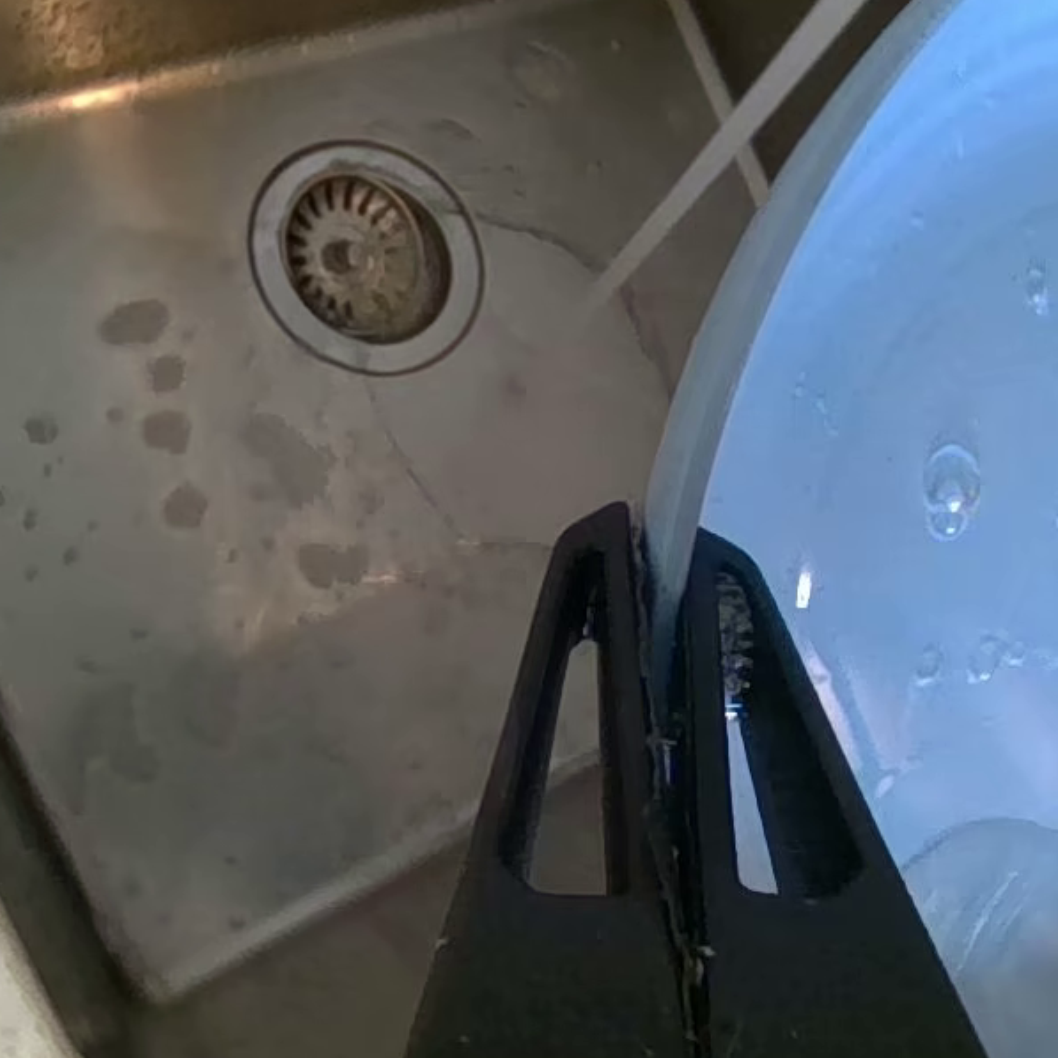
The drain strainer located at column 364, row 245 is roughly eleven centimetres across.
